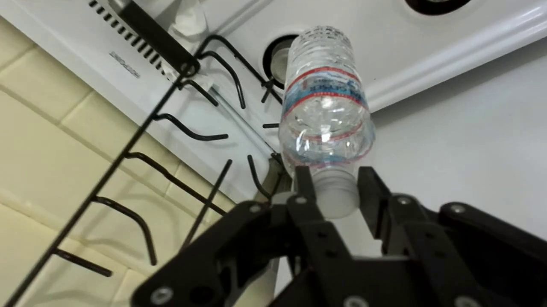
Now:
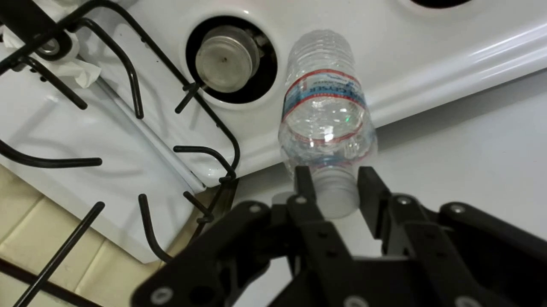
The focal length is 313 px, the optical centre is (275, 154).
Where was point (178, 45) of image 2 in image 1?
[258, 57]
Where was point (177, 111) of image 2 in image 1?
[262, 101]
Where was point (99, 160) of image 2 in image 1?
[226, 135]
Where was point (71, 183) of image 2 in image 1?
[199, 153]
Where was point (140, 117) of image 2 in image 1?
[243, 107]
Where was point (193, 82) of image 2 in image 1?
[268, 80]
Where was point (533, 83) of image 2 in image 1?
[518, 59]
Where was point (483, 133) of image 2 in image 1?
[479, 99]
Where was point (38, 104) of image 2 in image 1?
[179, 104]
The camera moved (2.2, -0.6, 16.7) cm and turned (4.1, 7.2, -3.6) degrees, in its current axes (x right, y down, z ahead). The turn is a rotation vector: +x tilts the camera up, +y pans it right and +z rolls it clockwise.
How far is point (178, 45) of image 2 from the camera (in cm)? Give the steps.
In image 1: (258, 57)
Lens distortion: small
With the camera's turn undone = (258, 57) rotated by (-4.1, -7.2, 3.6) degrees = (224, 78)
Parallax in x = 224 - 178 = 46 px
Pixels from centre = 224 - 275 = -51 px
Depth = (focal length * move right - pixels from centre * move ahead) / parallax = (313 * 2.2 - (-51) * 16.7) / 46 = (688.6 - (-851.7)) / 46 = 1540.3 / 46 = 33.5 cm
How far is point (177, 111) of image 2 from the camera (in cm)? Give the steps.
In image 1: (262, 101)
Lens distortion: small
With the camera's turn undone = (262, 101) rotated by (-4.1, -7.2, 3.6) degrees = (225, 121)
Parallax in x = 225 - 177 = 48 px
Pixels from centre = 225 - 275 = -50 px
Depth = (focal length * move right - pixels from centre * move ahead) / parallax = (313 * 2.2 - (-50) * 16.7) / 48 = (688.6 - (-835)) / 48 = 1523.6 / 48 = 31.7 cm
